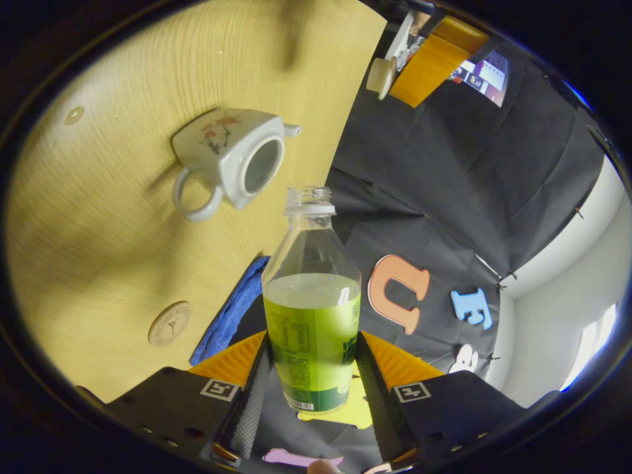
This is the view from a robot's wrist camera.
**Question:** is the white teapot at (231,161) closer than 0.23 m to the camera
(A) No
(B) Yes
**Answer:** (B)

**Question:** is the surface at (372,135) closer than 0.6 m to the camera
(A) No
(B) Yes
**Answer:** (A)

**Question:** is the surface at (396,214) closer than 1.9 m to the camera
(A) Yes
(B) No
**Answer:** (A)

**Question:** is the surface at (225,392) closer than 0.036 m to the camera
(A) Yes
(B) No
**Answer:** (B)

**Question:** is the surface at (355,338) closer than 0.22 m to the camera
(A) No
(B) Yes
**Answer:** (B)

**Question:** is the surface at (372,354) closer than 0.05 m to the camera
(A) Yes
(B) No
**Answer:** (B)

